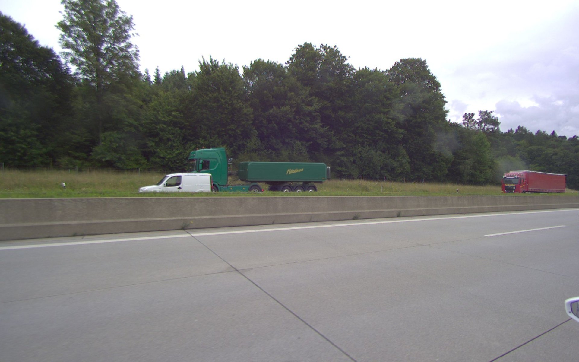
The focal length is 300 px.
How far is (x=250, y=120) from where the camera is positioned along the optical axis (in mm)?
46658

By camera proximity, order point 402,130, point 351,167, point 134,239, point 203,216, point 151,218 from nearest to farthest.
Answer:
point 134,239
point 151,218
point 203,216
point 351,167
point 402,130

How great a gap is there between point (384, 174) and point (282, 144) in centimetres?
2273

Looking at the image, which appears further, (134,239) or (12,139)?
(12,139)

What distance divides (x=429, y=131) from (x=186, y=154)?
48.2 m

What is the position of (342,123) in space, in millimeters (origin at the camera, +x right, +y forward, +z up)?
(10799, 63521, 12229)

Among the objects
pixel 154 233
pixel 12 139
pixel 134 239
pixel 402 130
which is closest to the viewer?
pixel 134 239

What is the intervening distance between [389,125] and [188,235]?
54.7m

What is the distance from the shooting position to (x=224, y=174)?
18619 millimetres

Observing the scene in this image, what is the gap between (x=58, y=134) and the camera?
38.1 meters

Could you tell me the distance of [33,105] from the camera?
120 feet

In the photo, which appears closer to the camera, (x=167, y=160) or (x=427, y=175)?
(x=167, y=160)

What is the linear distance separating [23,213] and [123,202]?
2.22 metres

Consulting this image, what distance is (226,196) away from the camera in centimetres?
1026

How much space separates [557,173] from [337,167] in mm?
39526

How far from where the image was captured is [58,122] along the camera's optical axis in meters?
38.7

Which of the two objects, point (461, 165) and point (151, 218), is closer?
point (151, 218)

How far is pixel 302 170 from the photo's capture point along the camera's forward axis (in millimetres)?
26518

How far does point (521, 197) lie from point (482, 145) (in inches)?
2403

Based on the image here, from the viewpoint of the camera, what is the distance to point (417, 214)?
1413 cm

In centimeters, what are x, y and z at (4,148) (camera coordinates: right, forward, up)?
(-3328, 3442, 389)

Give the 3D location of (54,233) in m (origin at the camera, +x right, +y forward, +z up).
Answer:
(-6.24, 7.82, -1.27)

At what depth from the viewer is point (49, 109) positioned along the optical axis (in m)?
37.8
